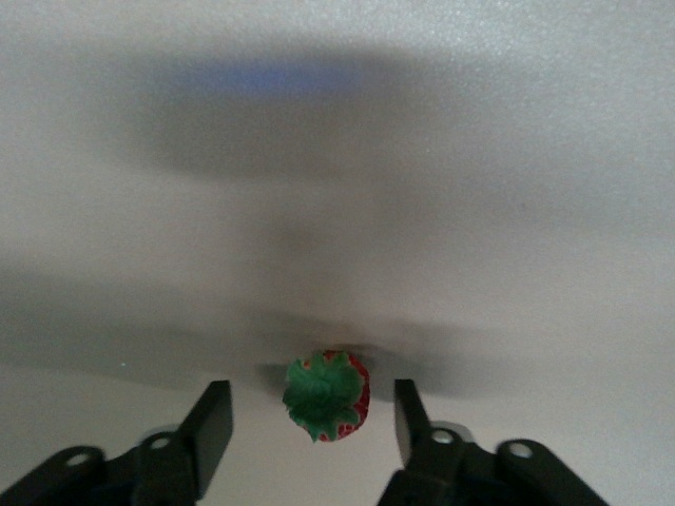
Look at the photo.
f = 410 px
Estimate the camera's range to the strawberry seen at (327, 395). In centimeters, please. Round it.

15 centimeters.

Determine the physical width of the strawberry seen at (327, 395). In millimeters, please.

roughly 31 millimeters

